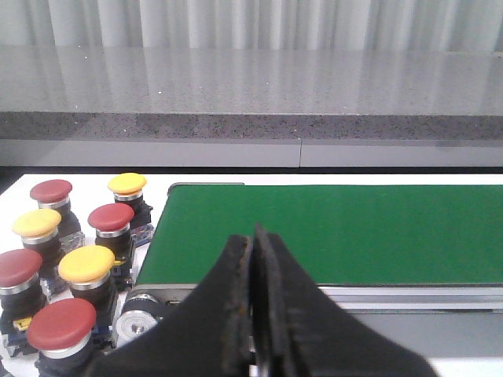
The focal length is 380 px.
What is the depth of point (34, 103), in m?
0.573
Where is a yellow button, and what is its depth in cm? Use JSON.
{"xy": [37, 223], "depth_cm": 32.9}
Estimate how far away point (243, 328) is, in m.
0.072
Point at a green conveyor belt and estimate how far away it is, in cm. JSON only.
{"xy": [351, 235], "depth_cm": 32.6}
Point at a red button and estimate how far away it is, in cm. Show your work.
Pixel: (65, 321)
Edges: (30, 324), (93, 324)
Apparent size = 93 − 30 = 63 px
Actual size ≈ 3.7 cm
Distance = focal length × actual size ÷ apparent size = 380 × 3.7 ÷ 63 = 22.3 cm
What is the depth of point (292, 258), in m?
0.100
